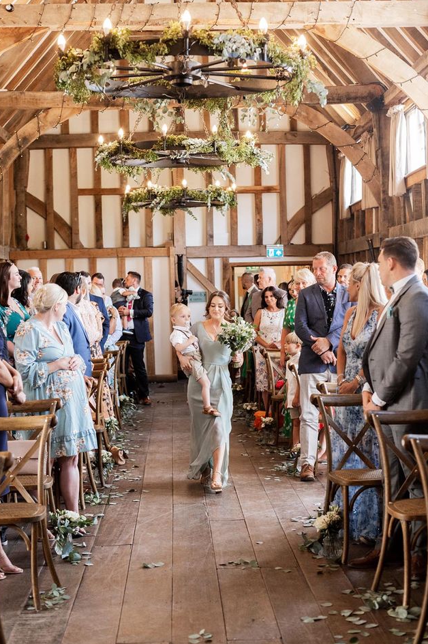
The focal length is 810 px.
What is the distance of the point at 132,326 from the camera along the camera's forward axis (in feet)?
41.2

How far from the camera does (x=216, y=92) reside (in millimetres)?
5654

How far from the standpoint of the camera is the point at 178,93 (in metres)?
5.66

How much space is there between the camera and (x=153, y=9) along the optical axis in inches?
304

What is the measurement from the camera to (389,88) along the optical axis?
11.7 meters

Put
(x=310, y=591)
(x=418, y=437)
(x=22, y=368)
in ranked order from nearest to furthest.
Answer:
(x=418, y=437)
(x=310, y=591)
(x=22, y=368)

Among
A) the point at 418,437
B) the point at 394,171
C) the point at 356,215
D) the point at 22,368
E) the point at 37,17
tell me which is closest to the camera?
the point at 418,437

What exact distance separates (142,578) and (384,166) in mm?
9163

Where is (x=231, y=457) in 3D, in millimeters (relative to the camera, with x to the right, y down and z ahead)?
(168, 1313, 7866)

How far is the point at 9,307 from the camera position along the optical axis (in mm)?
5817

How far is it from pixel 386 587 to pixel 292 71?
10.6 feet

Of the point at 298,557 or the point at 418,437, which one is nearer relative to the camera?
the point at 418,437

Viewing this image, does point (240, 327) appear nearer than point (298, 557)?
No

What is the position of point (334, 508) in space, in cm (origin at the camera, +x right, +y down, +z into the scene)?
(74, 115, 501)

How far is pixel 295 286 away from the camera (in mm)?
8381

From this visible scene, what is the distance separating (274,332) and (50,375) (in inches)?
190

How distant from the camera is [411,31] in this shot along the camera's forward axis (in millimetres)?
9777

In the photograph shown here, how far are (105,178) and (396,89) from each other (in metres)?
6.96

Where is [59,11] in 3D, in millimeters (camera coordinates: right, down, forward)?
(-1485, -2980, 7691)

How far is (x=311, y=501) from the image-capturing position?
19.7 ft

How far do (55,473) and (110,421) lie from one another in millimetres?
2809

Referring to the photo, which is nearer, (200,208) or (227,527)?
(227,527)

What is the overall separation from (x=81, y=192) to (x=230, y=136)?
8.72 metres
